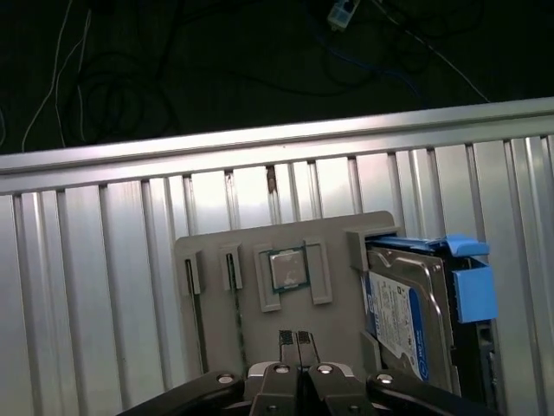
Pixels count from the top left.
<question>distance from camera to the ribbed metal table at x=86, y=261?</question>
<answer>31.9 centimeters</answer>
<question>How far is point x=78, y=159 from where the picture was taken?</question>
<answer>32.1 centimeters</answer>
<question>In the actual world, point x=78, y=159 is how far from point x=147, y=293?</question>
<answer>14.2 centimeters</answer>
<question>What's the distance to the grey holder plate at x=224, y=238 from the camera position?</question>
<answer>31.9 centimeters</answer>
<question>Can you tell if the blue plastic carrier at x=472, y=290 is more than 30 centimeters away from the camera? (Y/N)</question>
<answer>N</answer>
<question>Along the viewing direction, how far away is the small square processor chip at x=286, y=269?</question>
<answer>31.0 centimeters</answer>
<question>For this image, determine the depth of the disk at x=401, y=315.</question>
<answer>23.3 centimeters</answer>
